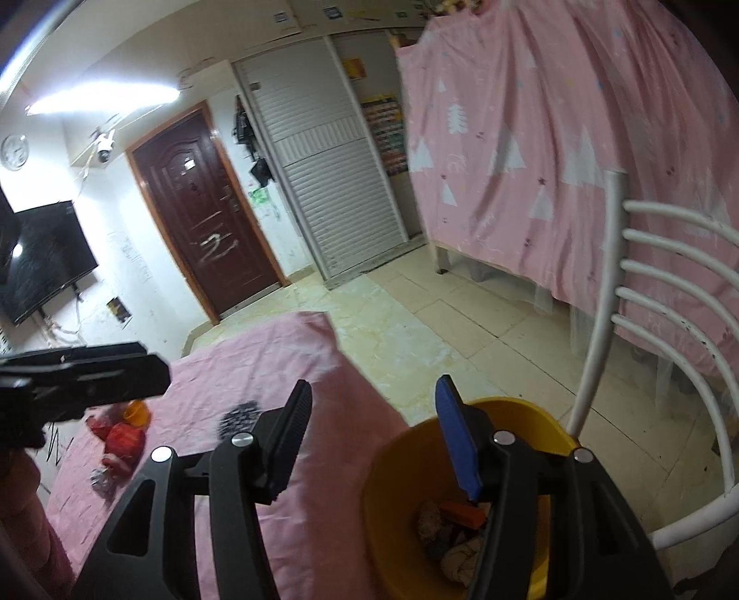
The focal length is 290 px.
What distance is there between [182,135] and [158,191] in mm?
558

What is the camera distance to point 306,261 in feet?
8.88

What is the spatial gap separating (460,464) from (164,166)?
2927 mm

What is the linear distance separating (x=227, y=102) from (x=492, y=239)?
244.7 cm

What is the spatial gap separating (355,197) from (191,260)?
164.6cm

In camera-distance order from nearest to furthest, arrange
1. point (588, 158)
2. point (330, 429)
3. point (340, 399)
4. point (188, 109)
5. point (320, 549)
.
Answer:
point (320, 549) < point (330, 429) < point (340, 399) < point (588, 158) < point (188, 109)

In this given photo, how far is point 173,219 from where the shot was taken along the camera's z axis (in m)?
2.04

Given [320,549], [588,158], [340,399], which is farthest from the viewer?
[588,158]

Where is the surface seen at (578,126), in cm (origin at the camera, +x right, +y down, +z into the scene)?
(69.7, -63.5, 59.4)

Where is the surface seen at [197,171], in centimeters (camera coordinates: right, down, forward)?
(-156.3, -130.2, 196.7)

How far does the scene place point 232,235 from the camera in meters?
2.34

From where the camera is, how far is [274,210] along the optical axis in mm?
2357

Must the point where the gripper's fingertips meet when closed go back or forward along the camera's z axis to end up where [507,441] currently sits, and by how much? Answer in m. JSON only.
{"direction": "back", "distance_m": 0.057}

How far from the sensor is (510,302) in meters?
1.37

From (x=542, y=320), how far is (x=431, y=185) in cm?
93.6

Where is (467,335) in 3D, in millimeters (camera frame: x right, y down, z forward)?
(463, 99, 1309)

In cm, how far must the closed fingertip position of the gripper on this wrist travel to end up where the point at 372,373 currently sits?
121.9

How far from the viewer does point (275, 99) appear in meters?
1.48

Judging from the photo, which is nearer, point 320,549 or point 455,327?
point 320,549

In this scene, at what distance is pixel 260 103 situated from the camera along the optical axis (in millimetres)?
1455

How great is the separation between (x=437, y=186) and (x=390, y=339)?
0.88 meters

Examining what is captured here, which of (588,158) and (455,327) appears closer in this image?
(588,158)

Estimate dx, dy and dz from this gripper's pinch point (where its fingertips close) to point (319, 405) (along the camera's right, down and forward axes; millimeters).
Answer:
(-42, 36, 88)

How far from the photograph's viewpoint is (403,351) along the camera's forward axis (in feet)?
4.53

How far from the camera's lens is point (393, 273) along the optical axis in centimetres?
211.9

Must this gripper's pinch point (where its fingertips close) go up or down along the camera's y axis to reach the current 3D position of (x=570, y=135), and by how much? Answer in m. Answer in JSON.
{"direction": "up", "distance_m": 0.659}

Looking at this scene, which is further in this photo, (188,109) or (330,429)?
(188,109)
